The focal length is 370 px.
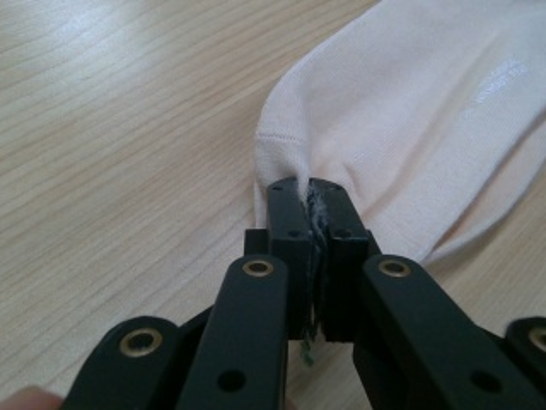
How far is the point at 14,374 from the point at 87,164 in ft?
0.210

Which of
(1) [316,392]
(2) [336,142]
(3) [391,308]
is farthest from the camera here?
(2) [336,142]

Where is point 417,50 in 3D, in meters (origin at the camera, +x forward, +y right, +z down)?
(0.140, 0.054, -0.058)

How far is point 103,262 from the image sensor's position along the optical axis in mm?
107

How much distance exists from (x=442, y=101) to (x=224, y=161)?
8.1 cm

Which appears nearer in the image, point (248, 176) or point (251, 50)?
point (248, 176)

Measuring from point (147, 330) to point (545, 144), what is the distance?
148 mm

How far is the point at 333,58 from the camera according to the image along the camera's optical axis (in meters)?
0.119

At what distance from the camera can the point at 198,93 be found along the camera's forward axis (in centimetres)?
14.0

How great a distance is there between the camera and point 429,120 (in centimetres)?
12.7

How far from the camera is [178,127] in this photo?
13.2cm

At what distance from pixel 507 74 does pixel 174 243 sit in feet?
0.446

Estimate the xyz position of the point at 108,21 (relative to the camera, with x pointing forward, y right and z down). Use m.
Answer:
(0.155, -0.070, -0.078)

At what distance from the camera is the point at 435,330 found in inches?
2.23

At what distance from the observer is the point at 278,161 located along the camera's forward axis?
102mm

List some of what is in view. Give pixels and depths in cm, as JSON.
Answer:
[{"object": "sock", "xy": [418, 111], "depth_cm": 12.9}]

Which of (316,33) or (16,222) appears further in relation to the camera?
(316,33)

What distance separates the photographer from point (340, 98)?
122 millimetres
